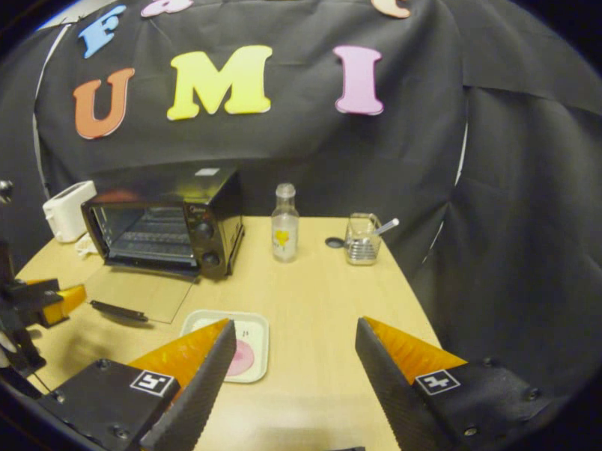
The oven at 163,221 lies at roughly 60.1cm from the camera.
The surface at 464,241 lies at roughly 77.2cm from the camera.
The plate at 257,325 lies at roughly 38.7cm from the camera.
